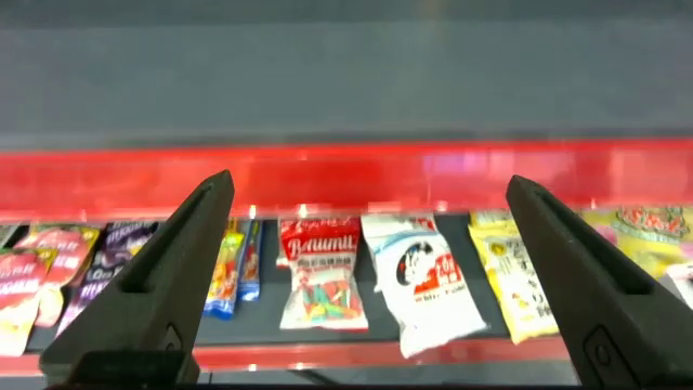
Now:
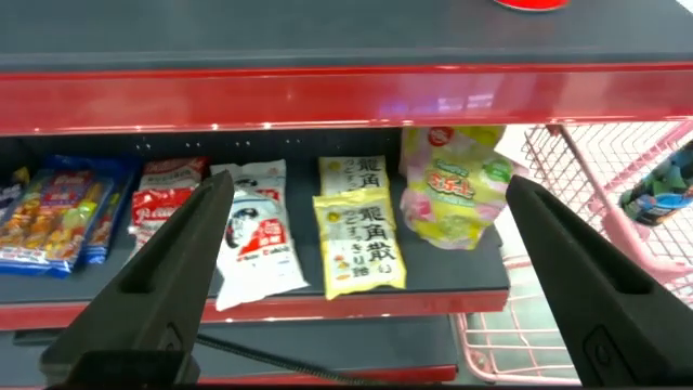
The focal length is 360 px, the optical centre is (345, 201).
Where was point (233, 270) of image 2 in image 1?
[410, 311]
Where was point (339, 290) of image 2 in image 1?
[526, 333]
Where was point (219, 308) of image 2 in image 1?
[404, 353]
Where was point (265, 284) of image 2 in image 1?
[451, 326]
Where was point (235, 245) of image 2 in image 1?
[407, 282]
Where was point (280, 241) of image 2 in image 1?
[457, 278]
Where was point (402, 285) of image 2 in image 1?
hidden
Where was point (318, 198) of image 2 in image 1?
[474, 228]
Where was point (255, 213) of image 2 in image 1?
[428, 249]
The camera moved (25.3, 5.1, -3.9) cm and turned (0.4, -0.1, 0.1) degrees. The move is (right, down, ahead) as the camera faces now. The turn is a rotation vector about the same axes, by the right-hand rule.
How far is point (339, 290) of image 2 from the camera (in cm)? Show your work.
In image 1: (526, 333)
Lens distortion: small
Corrected for the turn = (526, 333) rotated by (-0.4, 0.1, -0.1) degrees = (527, 336)
Disparity in x = 527 - 339 = 188 px
Pixels from centre = 527 - 345 = 182 px
Depth = (focal length · move right - pixels from centre · move ahead) / disparity = (360 · 25.3 - 182 · (-3.9)) / 188 = (9108 - (-709.8)) / 188 = 9817.8 / 188 = 52.2 cm
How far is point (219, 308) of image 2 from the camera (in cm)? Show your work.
In image 1: (404, 353)
Lens distortion: small
Corrected for the turn = (404, 353) rotated by (-0.4, 0.1, -0.1) degrees = (405, 356)
Disparity in x = 405 - 219 = 186 px
Pixels from centre = 405 - 345 = 60 px
Depth = (focal length · move right - pixels from centre · move ahead) / disparity = (360 · 25.3 - 60 · (-3.9)) / 186 = (9108 - (-234)) / 186 = 9342 / 186 = 50.2 cm
